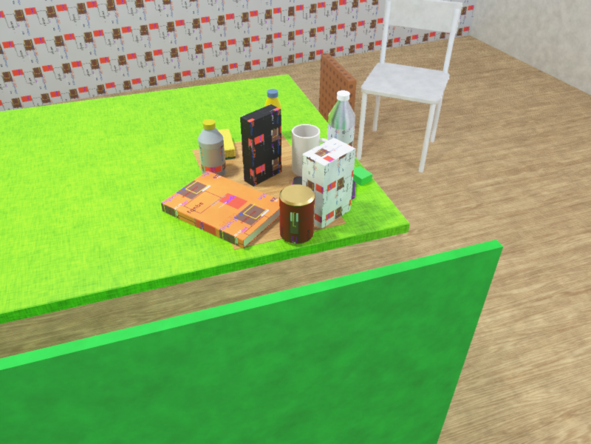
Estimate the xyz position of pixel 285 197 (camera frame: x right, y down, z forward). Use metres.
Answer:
(-0.020, -0.049, 1.068)

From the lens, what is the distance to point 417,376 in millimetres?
1066

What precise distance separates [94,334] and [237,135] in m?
1.14

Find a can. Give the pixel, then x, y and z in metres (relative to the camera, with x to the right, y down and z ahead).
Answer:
(296, 214), at (0.002, -0.016, 1.068)

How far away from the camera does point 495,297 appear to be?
2.29 m

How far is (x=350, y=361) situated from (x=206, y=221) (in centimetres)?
43.4

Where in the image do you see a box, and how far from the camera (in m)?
[329, 179], 1.098 m

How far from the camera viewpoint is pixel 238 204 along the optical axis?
1.19 m

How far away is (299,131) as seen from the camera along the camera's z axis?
1317mm

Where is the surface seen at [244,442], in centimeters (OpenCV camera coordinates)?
(-9.7, 42.2, 100.2)

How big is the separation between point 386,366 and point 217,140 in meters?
0.65

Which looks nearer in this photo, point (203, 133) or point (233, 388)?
point (233, 388)

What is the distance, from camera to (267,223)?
3.814 ft

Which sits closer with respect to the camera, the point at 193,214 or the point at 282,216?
the point at 282,216

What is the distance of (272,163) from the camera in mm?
1303

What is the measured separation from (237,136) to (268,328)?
79.4cm

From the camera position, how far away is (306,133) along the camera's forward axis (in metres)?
1.33

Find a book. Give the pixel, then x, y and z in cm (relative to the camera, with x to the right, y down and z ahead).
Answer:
(224, 208), at (-16.1, -3.1, 118.3)

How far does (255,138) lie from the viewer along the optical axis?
1217 mm

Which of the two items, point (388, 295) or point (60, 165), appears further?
point (60, 165)
